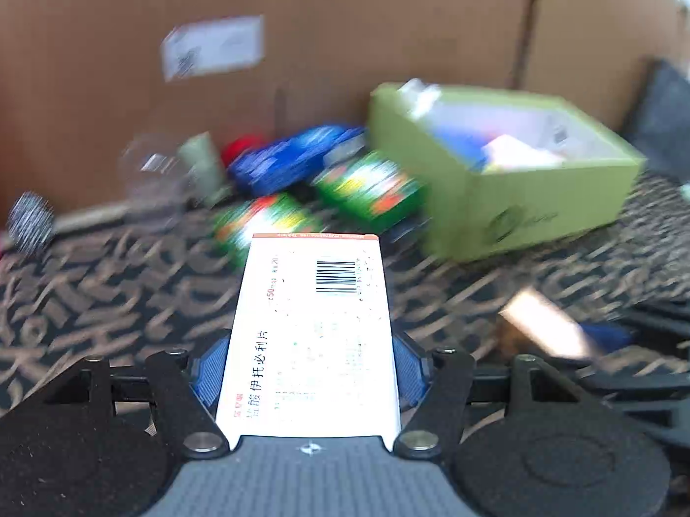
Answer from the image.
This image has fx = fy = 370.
the blue pack at (264, 171) tip-to-tip length (inches): 5
the white label at (225, 44) distance from the blue pack at (264, 171) (inches): 5
the white label at (225, 44) z distance from camera (inches): 11
